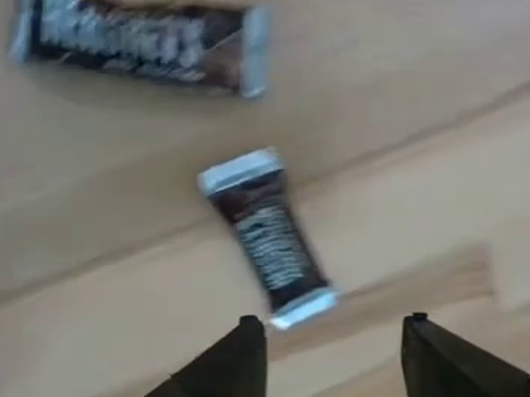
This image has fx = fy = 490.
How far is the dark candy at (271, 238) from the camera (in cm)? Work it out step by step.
Actual span: about 7.2 cm
Edge pixels: (232, 159), (311, 317)
Apparent span = sqrt((311 - 232)^2 + (317 - 159)^2) = 177 px
Depth = focal length * actual span / apparent span = 490 * 7.2 / 177 = 19.9 cm
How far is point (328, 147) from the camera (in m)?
0.207
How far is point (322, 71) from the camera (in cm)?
19.7
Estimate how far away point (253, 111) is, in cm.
19.5
